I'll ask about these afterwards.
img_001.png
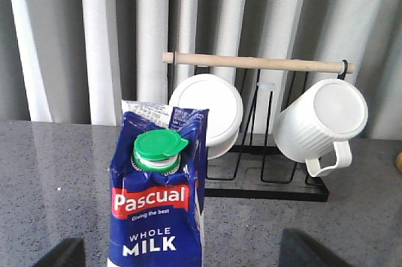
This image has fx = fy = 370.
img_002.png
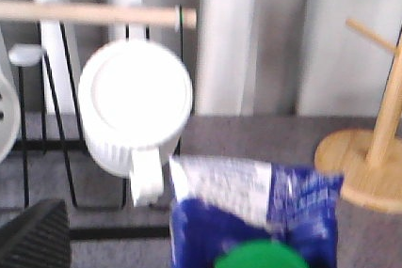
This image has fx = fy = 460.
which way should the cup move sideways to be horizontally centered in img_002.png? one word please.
Right.
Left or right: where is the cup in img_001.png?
Right.
